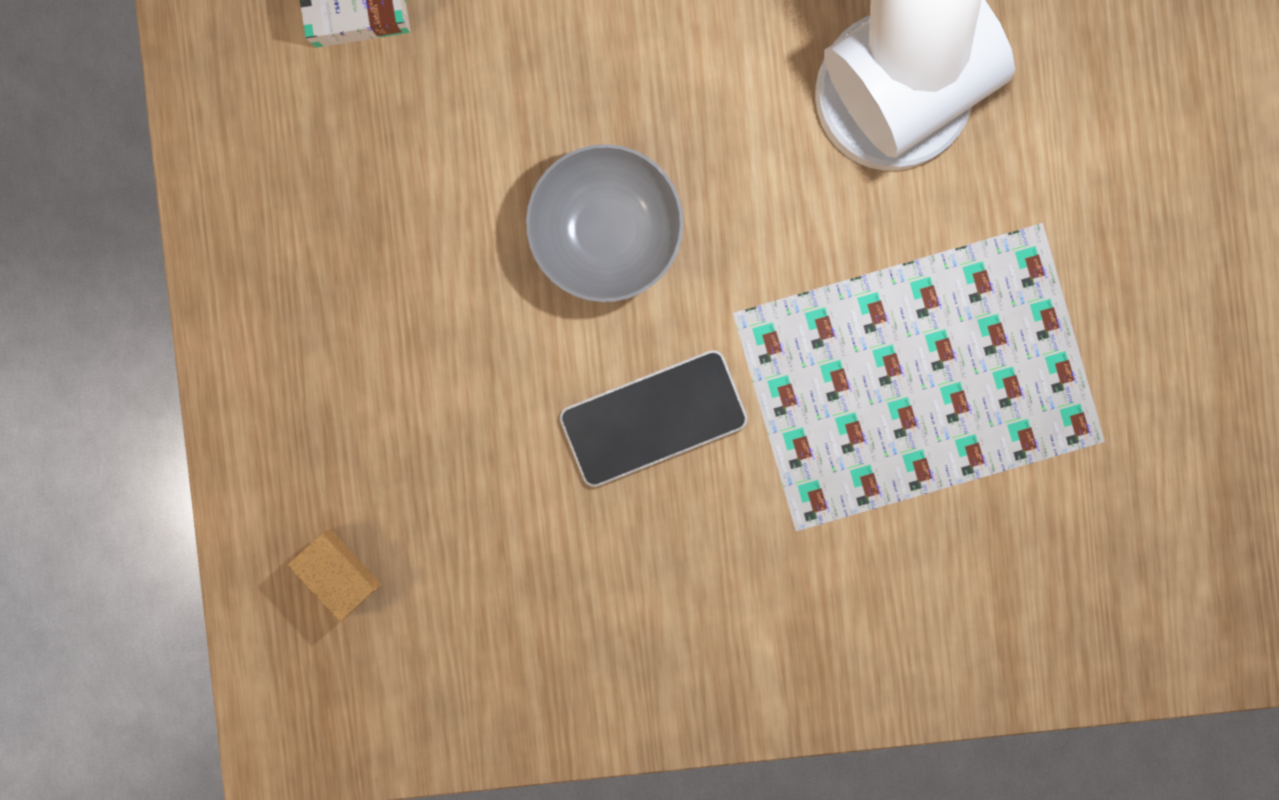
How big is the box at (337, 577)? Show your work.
Real size ≈ 6.8 cm
Opposite edges: (308, 546), (360, 602)
Size in the image = √((360 − 308)² + (602 − 546)²) = 76 px
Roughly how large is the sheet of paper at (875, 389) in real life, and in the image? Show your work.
Real size ≈ 29.6 cm
Opposite edges: (765, 421), (1073, 332)
Size in the image = √((1073 − 765)² + (421 − 332)²) = 321 px
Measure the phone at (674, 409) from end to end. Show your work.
Real size ≈ 16.1 cm
Opposite edges: (572, 450), (734, 386)
Size in the image = √((734 − 572)² + (450 − 386)²) = 174 px
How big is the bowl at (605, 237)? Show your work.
Real size ≈ 14.0 cm
Opposite edges: (605, 144), (605, 301)
Size in the image = 301 − 144 = 157 px
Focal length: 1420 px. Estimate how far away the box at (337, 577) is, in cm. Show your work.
Distance from the camera = focal length × real size / size in the image = 1420 × 6.8 / 76 = 127.1 cm
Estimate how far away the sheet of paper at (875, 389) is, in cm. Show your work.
Distance from the camera = focal length × real size / size in the image = 1420 × 29.6 / 321 = 130.9 cm
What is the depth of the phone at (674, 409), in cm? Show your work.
Distance from the camera = focal length × real size / size in the image = 1420 × 16.1 / 174 = 131.4 cm
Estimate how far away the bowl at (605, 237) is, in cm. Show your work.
Distance from the camera = focal length × real size / size in the image = 1420 × 14.0 / 157 = 126.6 cm
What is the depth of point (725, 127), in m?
1.308
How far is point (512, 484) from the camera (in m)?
1.315
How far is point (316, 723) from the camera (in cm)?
132.0
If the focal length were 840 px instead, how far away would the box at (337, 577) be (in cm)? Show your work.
Distance from the camera = focal length × real size / size in the image = 840 × 6.8 / 76 = 75.2 cm
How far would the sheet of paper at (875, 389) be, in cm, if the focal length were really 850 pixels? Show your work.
Distance from the camera = focal length × real size / size in the image = 850 × 29.6 / 321 = 78.4 cm
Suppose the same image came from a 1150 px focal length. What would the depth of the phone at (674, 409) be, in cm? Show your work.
Distance from the camera = focal length × real size / size in the image = 1150 × 16.1 / 174 = 106.4 cm
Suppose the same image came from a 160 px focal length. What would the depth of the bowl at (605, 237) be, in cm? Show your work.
Distance from the camera = focal length × real size / size in the image = 160 × 14.0 / 157 = 14.3 cm
